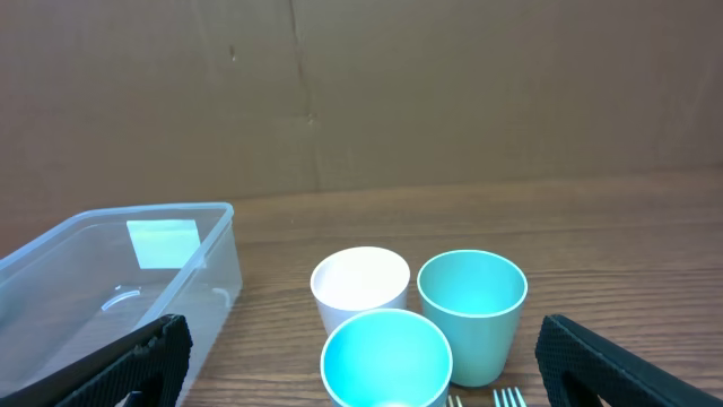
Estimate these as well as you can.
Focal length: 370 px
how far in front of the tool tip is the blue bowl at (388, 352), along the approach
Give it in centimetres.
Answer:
around 11.5 centimetres
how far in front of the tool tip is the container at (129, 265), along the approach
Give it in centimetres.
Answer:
around 28.0 centimetres
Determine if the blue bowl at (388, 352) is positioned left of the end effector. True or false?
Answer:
false
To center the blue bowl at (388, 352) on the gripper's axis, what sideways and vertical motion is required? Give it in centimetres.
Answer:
2.0 centimetres right, 12.8 centimetres down
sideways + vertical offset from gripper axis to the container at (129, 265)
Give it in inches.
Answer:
10.6 inches left, 6.7 inches down
